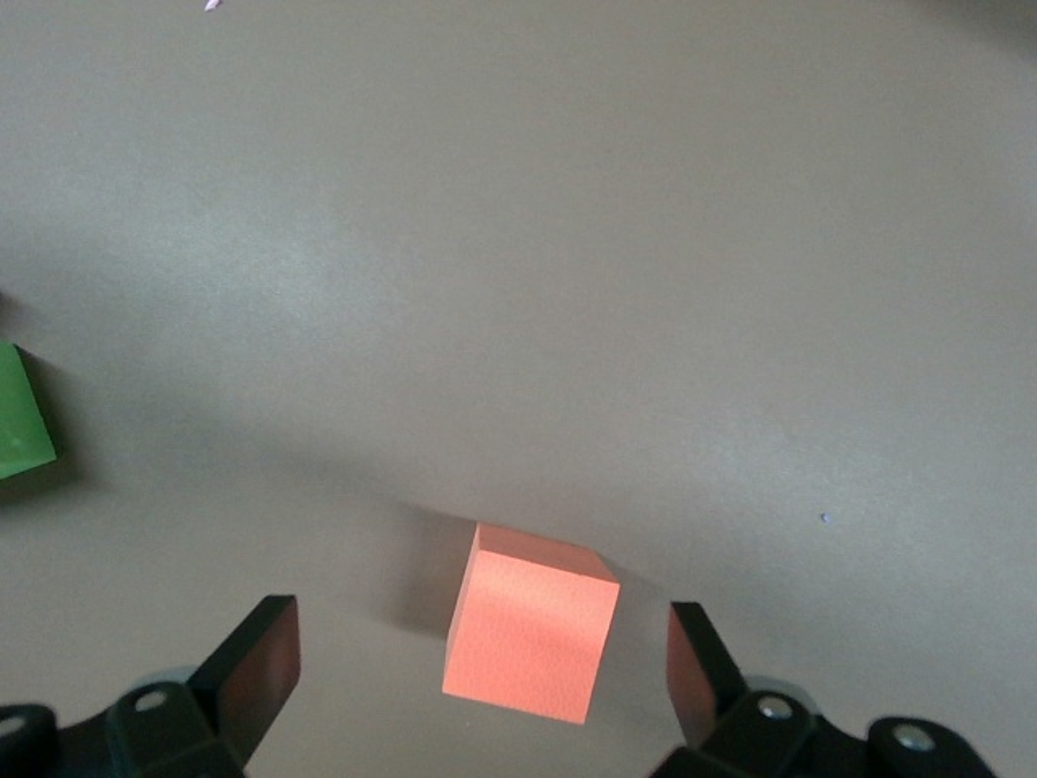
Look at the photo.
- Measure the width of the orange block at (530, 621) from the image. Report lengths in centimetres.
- 6.3 cm
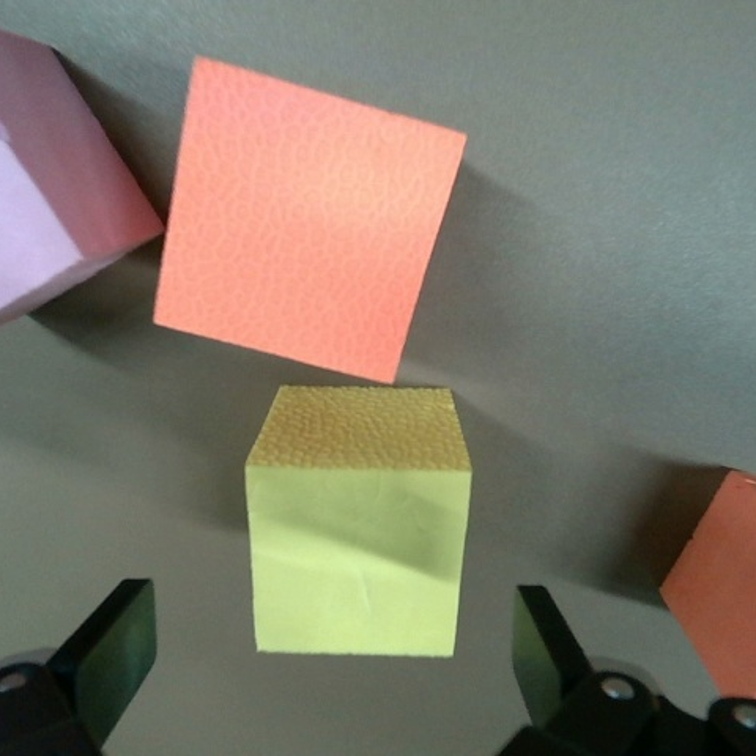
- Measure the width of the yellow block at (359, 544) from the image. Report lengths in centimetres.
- 5.9 cm
